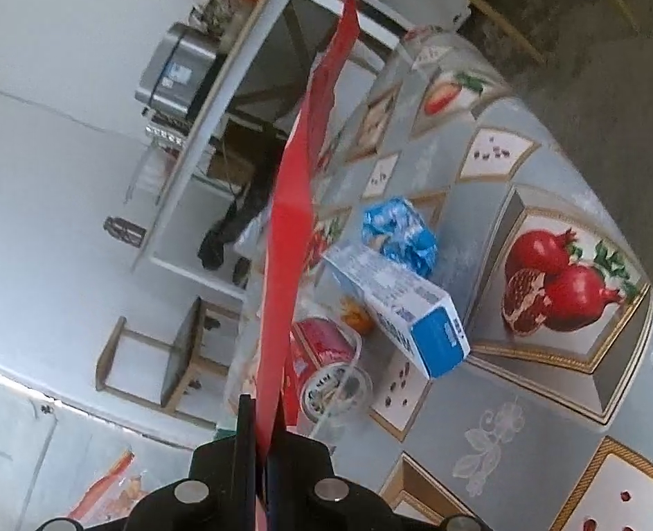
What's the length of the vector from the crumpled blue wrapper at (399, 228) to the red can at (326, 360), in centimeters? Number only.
12.1
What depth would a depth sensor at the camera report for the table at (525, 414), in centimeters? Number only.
20.2
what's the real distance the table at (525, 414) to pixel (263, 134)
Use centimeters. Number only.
224.1
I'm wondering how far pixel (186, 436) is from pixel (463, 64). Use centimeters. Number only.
194.8
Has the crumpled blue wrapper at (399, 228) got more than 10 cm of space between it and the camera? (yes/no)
Yes.
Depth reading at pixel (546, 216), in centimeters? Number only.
25.9
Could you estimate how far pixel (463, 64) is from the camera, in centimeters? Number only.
47.6
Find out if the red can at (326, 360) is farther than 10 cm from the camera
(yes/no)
Yes.
